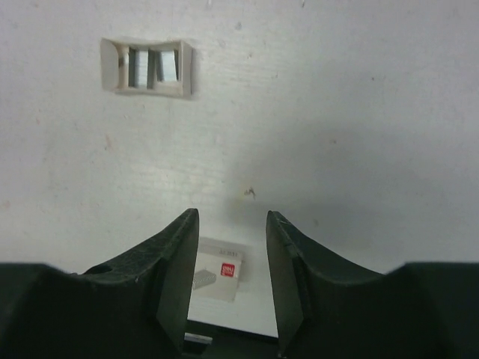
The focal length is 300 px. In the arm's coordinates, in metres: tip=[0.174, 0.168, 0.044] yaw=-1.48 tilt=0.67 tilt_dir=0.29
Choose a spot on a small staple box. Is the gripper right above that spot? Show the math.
Small staple box: pixel (218, 277)
Spot straight below the gripper: (243, 192)
Gap right in the image ≈ -0.014 m
Gap up in the image ≈ -0.053 m
Image right, in the arm's axes = (cos(yaw), sin(yaw)) = (cos(-1.48), sin(-1.48)) = (0.091, -0.996)
Image up, in the arm's axes = (-sin(yaw), cos(yaw)) = (0.996, 0.091)
Move = gap right × image right + gap up × image up = -0.014 × (0.091, -0.996) + (-0.053) × (0.996, 0.091) = (-0.054, 0.009) m
Goal = tip + move = (0.174, 0.168) + (-0.054, 0.009) = (0.120, 0.177) m
Distance to move = √((-0.054)² + 0.009²) = 0.055 m
Lined up (within 0.02 m)? 0.055 ≥ 0.02, so no
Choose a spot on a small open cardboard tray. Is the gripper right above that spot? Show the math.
Small open cardboard tray: pixel (111, 67)
Spot straight below the gripper: (243, 192)
Gap right in the image ≈ -0.086 m
Gap up in the image ≈ 0.079 m
Image right, in the arm's axes = (cos(yaw), sin(yaw)) = (cos(-1.48), sin(-1.48)) = (0.091, -0.996)
Image up, in the arm's axes = (-sin(yaw), cos(yaw)) = (0.996, 0.091)
Move = gap right × image right + gap up × image up = -0.086 × (0.091, -0.996) + 0.079 × (0.996, 0.091) = (0.071, 0.093) m
Goal = tip + move = (0.174, 0.168) + (0.071, 0.093) = (0.245, 0.261) m
Distance to move = √(0.071² + 0.093²) = 0.117 m
Lined up (within 0.02 m)? 0.117 ≥ 0.02, so no
